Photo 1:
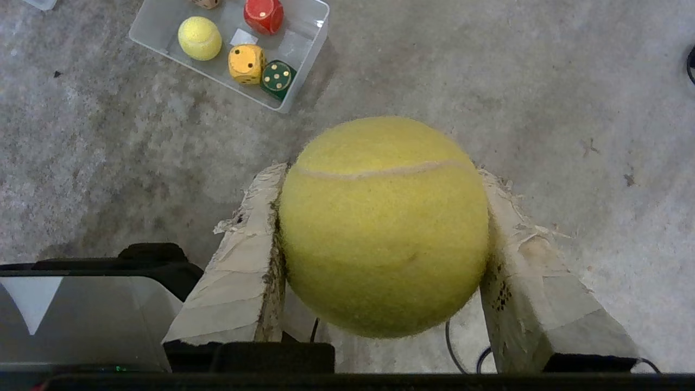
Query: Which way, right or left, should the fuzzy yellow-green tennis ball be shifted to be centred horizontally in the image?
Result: right
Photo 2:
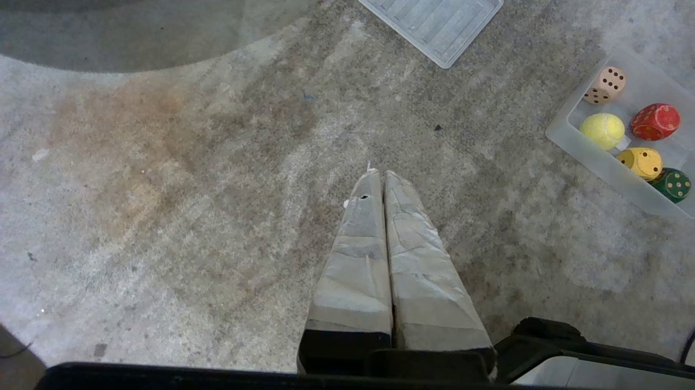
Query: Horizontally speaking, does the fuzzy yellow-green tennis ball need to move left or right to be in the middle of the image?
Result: left
